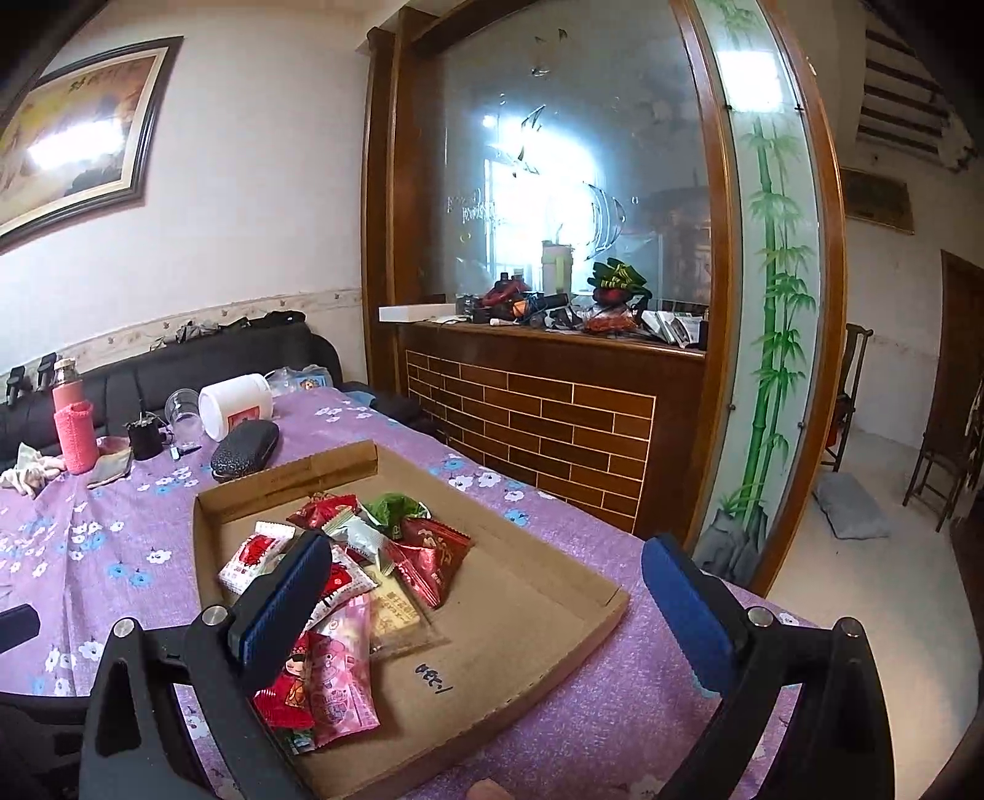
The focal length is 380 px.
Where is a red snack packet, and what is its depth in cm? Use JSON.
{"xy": [432, 551], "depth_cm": 24.3}
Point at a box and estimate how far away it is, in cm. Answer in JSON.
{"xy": [524, 612], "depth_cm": 22.3}
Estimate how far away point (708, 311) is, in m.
0.714
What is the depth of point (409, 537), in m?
0.260
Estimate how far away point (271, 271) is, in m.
1.478
